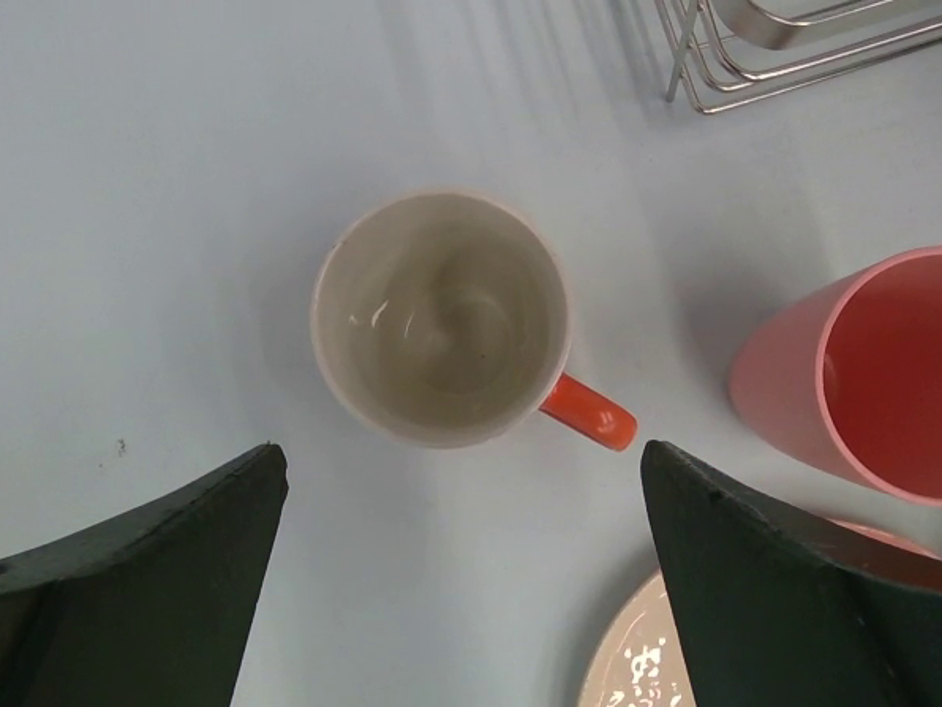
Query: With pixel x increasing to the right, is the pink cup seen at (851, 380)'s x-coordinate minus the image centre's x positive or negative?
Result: Positive.
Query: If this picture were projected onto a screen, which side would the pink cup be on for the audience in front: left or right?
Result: Right.
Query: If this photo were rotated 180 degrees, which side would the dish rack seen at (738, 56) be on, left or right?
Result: Left.
